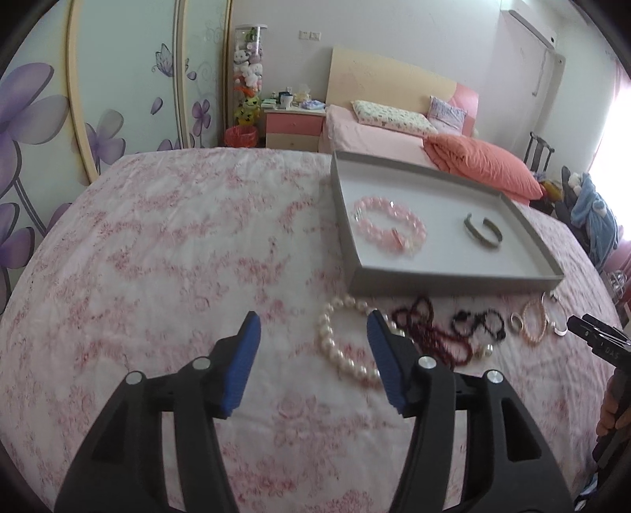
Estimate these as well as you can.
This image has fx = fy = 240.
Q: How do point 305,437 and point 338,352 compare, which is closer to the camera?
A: point 305,437
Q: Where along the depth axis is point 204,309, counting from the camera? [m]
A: around 0.164 m
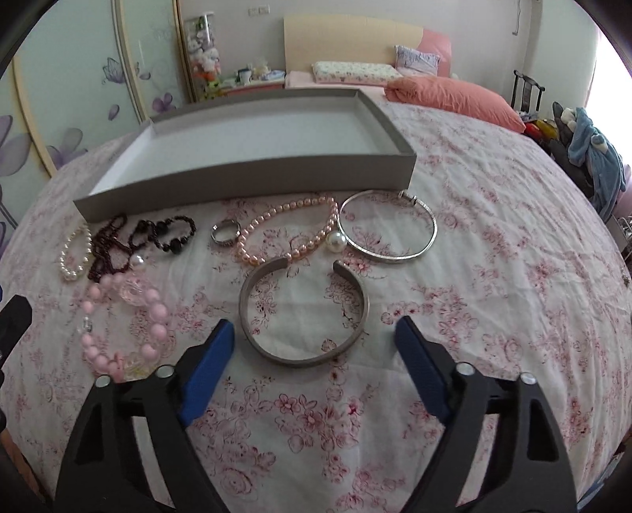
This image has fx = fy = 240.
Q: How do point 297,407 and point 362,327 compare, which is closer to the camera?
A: point 297,407
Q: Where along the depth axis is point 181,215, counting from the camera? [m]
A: around 0.175 m
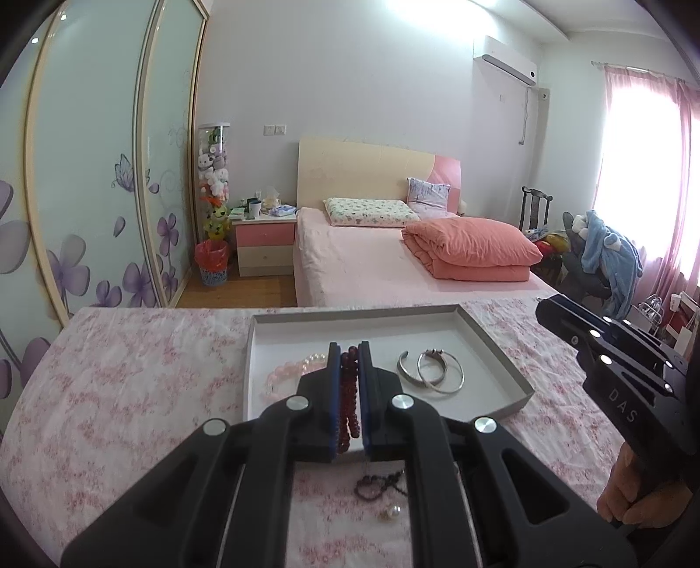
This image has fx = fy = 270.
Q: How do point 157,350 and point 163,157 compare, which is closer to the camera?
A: point 157,350
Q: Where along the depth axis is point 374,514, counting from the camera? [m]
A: around 0.168 m
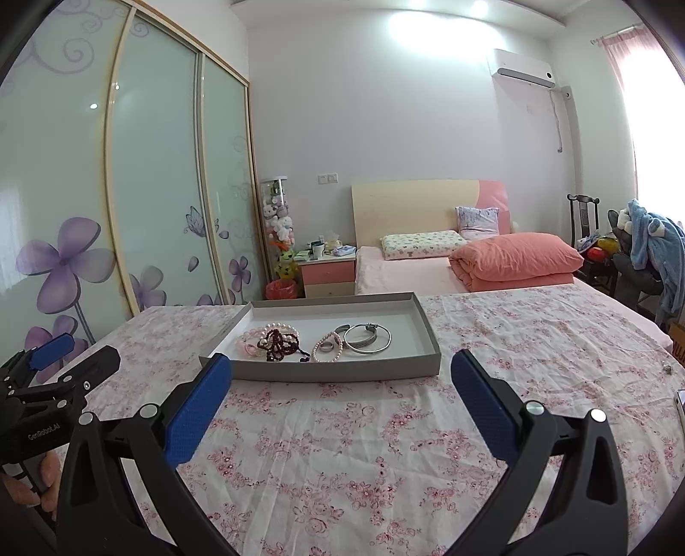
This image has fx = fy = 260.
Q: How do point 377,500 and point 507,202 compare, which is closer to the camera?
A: point 377,500
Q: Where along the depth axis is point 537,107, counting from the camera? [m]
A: around 1.802 m
